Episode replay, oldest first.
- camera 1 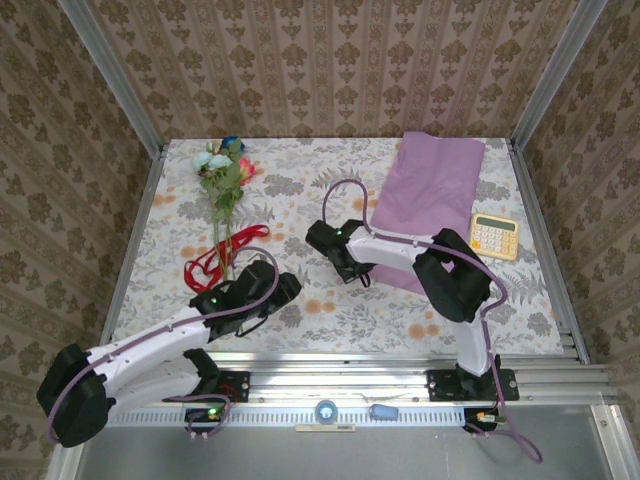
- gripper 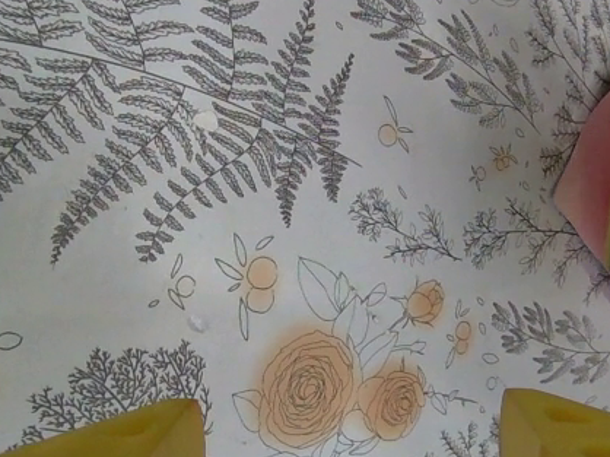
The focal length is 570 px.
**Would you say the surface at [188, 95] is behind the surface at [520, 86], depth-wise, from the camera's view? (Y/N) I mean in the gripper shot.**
N

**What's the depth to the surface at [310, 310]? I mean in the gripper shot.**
roughly 7.3 in

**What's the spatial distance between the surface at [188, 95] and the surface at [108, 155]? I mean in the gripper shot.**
roughly 1.1 in

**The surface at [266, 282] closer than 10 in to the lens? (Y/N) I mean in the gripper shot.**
Y

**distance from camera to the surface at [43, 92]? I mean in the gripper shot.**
roughly 5.5 in

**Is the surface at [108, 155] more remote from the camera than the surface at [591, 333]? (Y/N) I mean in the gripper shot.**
N

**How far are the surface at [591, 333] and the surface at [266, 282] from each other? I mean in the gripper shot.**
roughly 7.6 in

